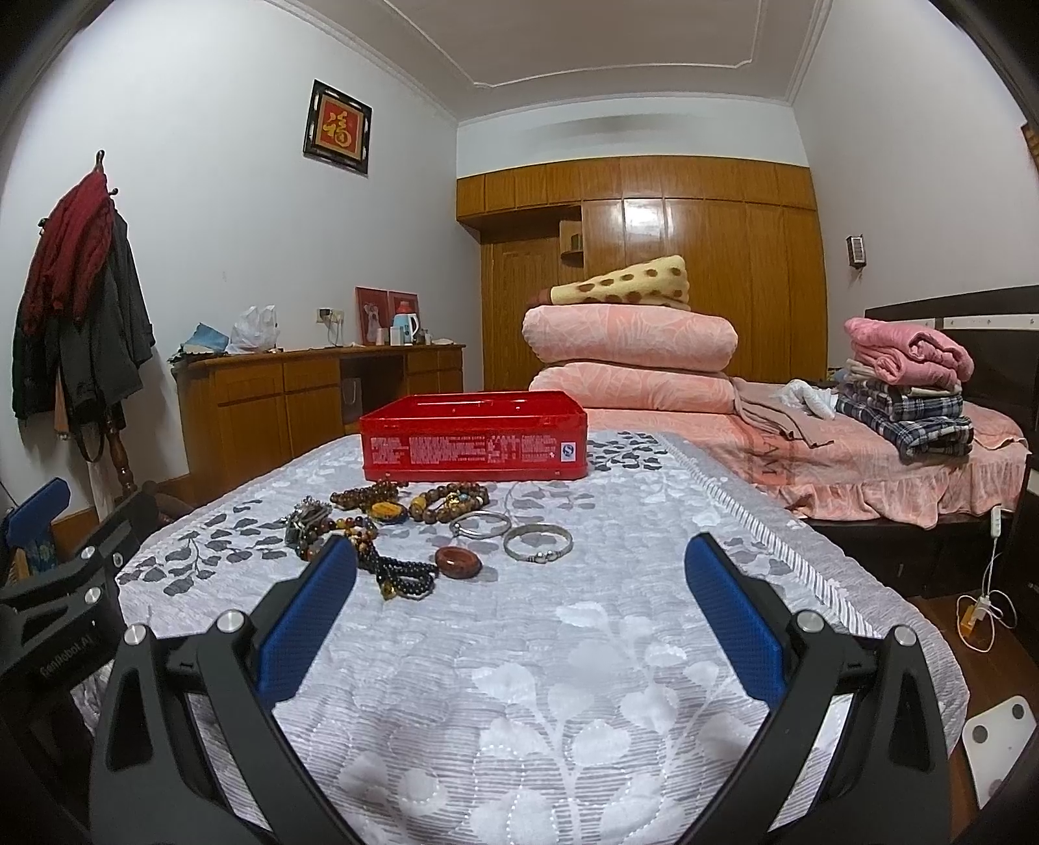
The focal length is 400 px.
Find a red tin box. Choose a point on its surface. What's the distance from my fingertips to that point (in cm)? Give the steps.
Where the fingertips would meet: at (524, 537), depth ≈ 12.9 cm
Red tin box: at (478, 437), depth ≈ 40.1 cm
Ahead = object depth − fingertip depth = 40.1 − 12.9 = 27.2 cm
Right of the fingertips ≈ -4.4 cm
Down from the fingertips ≈ -2.6 cm
Straight-line distance = √(ahead² + right² + down²) = √(27.2² + (-4.4)² + (-2.6)²) = 27.7 cm
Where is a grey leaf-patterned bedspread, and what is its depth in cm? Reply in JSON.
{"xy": [585, 683], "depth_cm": 13.9}
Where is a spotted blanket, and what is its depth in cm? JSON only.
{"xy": [624, 281], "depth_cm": 112.7}
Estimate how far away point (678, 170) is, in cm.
289.2
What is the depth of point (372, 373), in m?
2.431
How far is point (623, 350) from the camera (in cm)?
109.3
